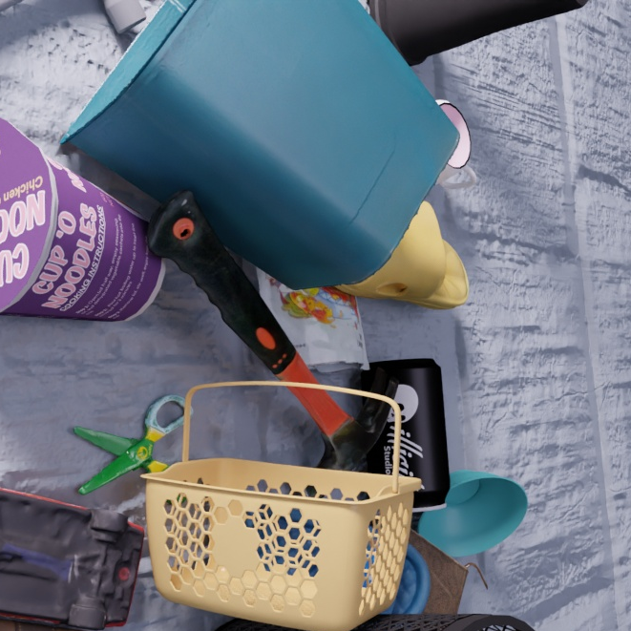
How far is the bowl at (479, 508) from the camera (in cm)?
93.8
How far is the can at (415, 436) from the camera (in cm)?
87.0
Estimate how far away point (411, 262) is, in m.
0.817
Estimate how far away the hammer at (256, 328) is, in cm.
70.6
